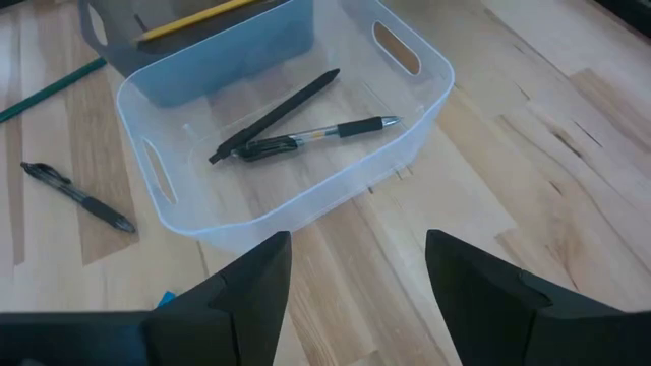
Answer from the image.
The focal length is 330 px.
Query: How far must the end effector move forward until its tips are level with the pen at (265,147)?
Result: About 6.7 inches along the axis.
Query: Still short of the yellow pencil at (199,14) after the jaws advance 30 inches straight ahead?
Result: Nope
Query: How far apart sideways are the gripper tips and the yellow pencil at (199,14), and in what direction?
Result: For the yellow pencil at (199,14): 6.1 inches to the left.
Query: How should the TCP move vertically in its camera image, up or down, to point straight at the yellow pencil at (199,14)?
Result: Up, in its own frame.
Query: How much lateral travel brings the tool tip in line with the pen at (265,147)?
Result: 2.4 inches to the left or so.
